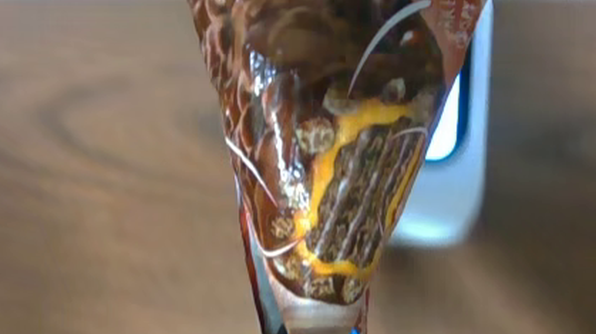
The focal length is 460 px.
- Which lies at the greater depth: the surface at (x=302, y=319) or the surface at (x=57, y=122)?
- the surface at (x=57, y=122)
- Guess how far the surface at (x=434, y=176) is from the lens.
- roughly 0.19 m
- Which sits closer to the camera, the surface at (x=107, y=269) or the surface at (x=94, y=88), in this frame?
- the surface at (x=107, y=269)
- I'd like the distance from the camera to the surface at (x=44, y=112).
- roughly 0.32 m
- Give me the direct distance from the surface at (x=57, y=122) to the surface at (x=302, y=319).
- roughly 0.30 m
